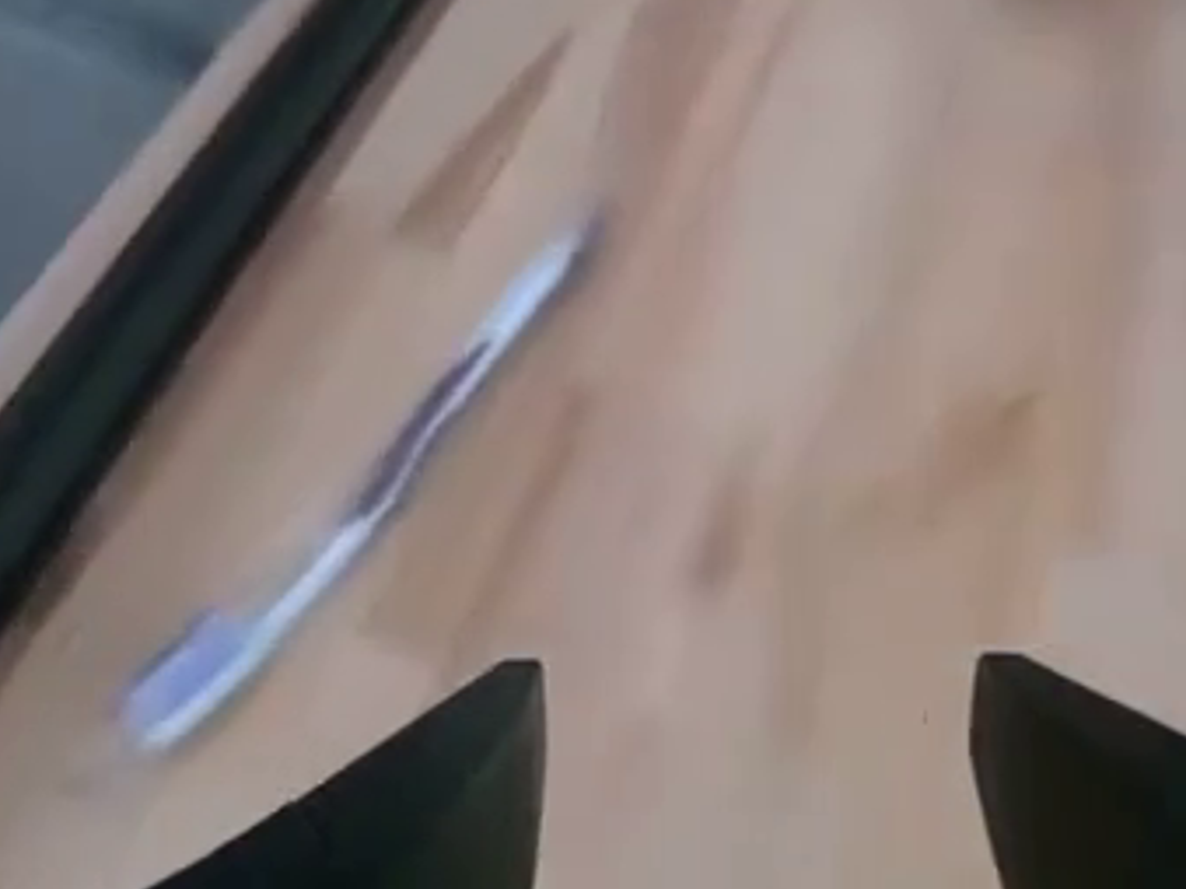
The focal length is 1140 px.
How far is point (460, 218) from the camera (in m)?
0.331
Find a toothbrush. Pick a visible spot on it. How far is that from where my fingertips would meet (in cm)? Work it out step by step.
Where the fingertips would meet: at (773, 698), depth ≈ 11.0 cm
Toothbrush: at (215, 659), depth ≈ 24.6 cm
Forward = object depth - fingertip depth = 24.6 - 11.0 = 13.6 cm
Right of the fingertips ≈ -10.9 cm
Down from the fingertips ≈ 1.6 cm
Distance = √(forward² + right² + down²) = √(13.6² + (-10.9)² + 1.6²) = 17.5 cm
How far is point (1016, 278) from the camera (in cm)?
35.9
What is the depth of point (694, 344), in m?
0.323
